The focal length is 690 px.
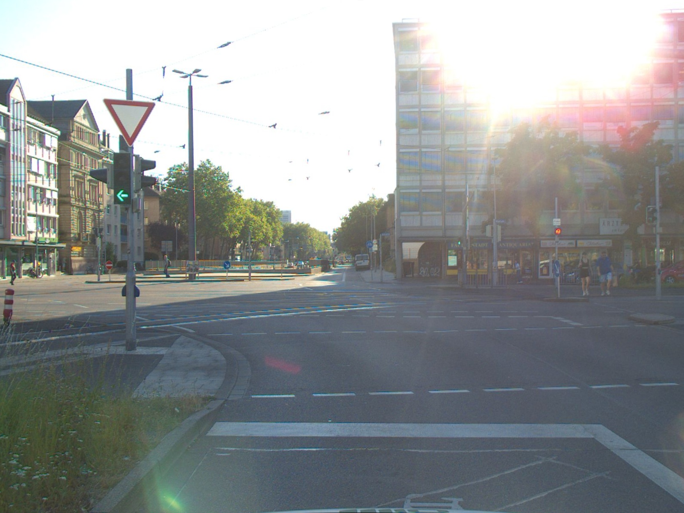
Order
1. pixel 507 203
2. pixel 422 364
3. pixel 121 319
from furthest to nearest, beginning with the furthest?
pixel 507 203 → pixel 121 319 → pixel 422 364

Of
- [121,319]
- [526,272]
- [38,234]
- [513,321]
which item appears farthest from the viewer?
[38,234]

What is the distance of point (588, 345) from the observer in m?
12.3

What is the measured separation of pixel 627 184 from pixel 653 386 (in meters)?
42.2

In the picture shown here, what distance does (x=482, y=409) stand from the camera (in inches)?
281

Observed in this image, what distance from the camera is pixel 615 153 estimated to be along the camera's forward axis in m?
47.2

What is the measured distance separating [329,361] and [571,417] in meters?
4.45

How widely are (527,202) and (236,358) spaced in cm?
4210

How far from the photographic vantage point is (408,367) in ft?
32.4

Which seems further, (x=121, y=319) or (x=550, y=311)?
(x=550, y=311)

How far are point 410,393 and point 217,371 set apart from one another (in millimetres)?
2917

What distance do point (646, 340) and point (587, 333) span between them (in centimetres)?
149

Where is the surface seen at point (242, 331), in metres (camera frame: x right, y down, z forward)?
(-2.13, 1.53, 14.83)

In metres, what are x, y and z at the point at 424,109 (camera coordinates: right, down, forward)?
(6.57, -11.21, 54.85)

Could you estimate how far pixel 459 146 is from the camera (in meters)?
54.7

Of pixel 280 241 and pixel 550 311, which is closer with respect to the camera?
pixel 550 311

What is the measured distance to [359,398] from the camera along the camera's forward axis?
780cm

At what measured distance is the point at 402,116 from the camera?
181ft

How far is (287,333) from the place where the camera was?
14.2 meters

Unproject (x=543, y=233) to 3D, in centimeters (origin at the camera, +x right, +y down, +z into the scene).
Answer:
(1593, -175, 5408)

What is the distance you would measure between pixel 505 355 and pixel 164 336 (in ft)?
22.0

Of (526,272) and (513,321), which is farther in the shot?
(526,272)

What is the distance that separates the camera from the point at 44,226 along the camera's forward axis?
78.5m
